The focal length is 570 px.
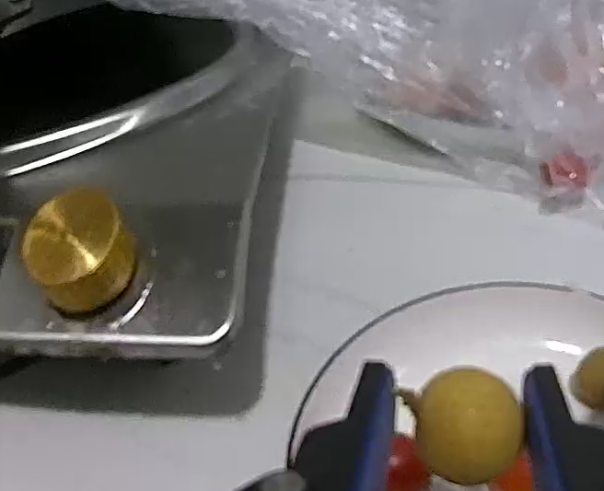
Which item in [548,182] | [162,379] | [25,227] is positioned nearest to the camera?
[25,227]

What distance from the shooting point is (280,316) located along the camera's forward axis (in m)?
0.27

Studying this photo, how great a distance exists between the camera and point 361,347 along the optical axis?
0.701 feet

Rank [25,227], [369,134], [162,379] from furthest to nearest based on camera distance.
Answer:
[369,134] > [162,379] > [25,227]

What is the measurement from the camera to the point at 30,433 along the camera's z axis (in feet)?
0.74

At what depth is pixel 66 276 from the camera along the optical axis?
6.75 inches

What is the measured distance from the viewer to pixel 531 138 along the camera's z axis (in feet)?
1.08

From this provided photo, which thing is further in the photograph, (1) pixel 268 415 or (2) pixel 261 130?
(2) pixel 261 130

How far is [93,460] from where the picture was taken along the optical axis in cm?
21.4

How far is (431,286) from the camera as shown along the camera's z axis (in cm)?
28.3

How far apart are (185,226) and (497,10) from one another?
219 millimetres

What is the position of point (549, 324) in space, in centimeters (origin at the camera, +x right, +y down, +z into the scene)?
(10.4, 3.5, 22.3)

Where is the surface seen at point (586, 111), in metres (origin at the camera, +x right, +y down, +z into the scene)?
(0.176, -0.086, 0.316)

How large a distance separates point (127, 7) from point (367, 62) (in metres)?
0.17

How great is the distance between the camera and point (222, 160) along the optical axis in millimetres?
238

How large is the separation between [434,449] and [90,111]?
0.24 meters

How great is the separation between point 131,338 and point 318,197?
0.647ft

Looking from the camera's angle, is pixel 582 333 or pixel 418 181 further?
pixel 418 181

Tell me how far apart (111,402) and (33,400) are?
43mm

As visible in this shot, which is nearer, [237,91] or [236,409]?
[236,409]

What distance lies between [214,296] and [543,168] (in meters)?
0.24

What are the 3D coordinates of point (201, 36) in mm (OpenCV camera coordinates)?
(-69, -128, 335)

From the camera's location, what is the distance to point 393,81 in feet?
1.16
